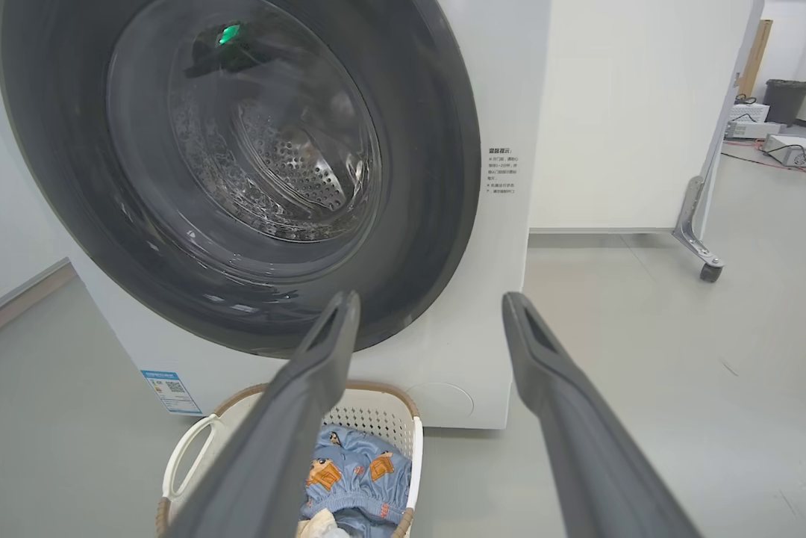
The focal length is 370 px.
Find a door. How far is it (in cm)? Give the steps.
Position in the image: (432, 186)
Endpoints: (35, 178), (480, 178)
Span in the image = 480 - 35 = 445 px
Real span: about 38.9 cm
Depth = focal length * real span / span in the image = 370 * 38.9 / 445 = 32.3 cm
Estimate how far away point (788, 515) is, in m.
0.478
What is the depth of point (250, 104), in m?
0.365
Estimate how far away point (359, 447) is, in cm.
54.5
